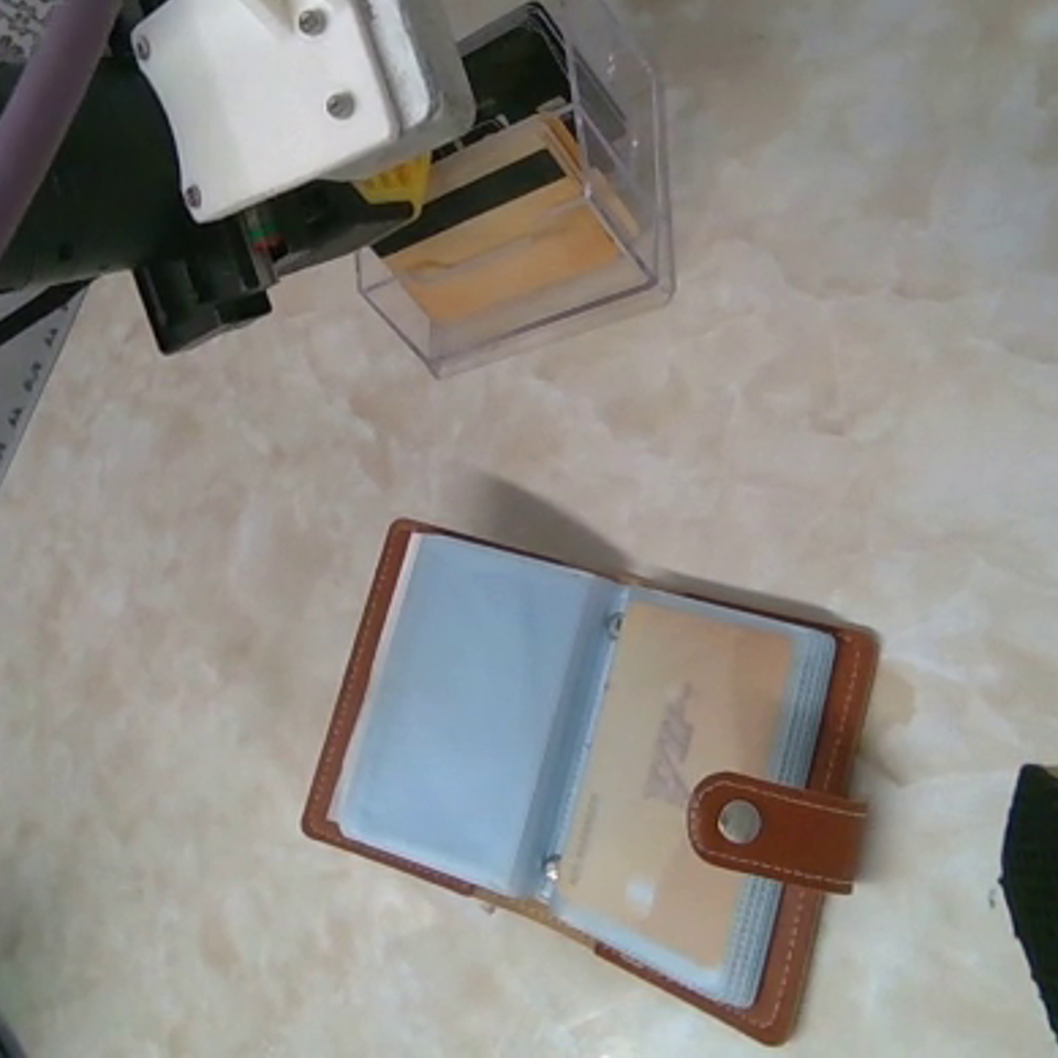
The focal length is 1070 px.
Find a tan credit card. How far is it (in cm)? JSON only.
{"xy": [697, 684], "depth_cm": 29.3}
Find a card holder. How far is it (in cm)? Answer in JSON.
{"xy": [602, 757], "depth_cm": 30.4}
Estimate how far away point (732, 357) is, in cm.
33.4
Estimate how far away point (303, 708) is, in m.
0.406
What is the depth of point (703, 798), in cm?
24.8
